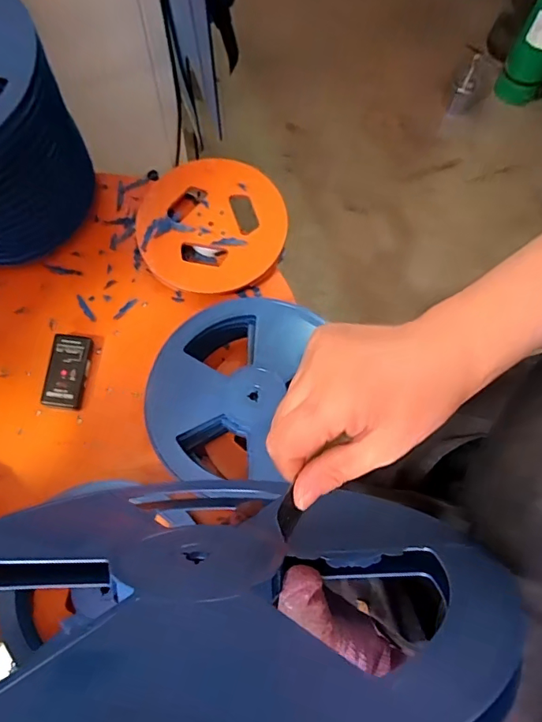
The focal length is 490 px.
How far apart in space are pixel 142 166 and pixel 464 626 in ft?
4.334

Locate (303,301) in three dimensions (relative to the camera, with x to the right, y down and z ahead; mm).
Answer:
(82, -143, 1468)

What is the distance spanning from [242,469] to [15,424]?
0.409 m

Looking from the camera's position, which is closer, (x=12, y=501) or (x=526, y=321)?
(x=526, y=321)

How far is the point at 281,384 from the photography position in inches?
29.25

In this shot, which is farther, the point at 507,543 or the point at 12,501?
the point at 12,501

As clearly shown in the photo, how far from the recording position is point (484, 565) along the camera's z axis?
10.15 inches

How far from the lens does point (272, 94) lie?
5.506ft

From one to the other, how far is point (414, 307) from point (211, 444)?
0.895 m

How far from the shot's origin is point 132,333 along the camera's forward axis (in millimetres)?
885

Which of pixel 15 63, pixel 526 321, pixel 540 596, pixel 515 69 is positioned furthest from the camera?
pixel 515 69

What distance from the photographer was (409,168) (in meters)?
1.592

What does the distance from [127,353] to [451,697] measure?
794 mm

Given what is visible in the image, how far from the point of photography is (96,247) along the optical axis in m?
0.956

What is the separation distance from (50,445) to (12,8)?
63.5cm

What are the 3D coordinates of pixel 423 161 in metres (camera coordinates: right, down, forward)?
(0.426, -0.540, 1.593)

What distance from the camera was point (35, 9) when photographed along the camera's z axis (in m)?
0.982

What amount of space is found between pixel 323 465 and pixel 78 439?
670mm

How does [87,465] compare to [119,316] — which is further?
[119,316]

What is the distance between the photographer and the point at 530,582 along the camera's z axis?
239 millimetres

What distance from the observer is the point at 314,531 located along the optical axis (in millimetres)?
302

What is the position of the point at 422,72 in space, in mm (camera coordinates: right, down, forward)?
(441, -826, 1718)

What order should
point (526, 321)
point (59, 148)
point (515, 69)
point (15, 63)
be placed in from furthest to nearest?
point (515, 69), point (59, 148), point (15, 63), point (526, 321)
